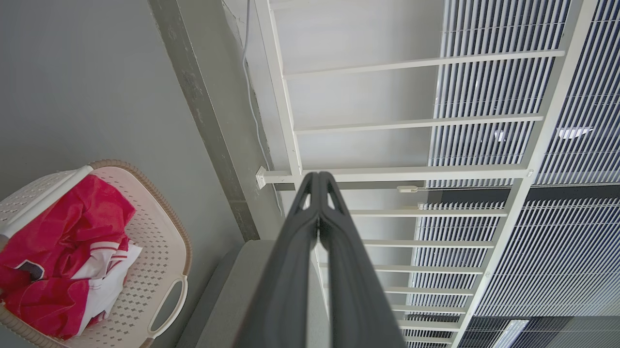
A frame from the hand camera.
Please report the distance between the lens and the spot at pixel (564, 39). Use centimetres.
Its depth is about 58.4 centimetres.
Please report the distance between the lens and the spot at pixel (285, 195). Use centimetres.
Its depth is about 121.0 centimetres.
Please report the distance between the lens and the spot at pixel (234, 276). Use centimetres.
Its depth is about 65.3 centimetres.
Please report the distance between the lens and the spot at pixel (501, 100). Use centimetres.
Its depth is about 73.0 centimetres.
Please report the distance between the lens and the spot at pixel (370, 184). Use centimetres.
Its depth is about 111.9 centimetres.
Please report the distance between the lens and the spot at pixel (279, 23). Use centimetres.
Its depth is about 85.4 centimetres.
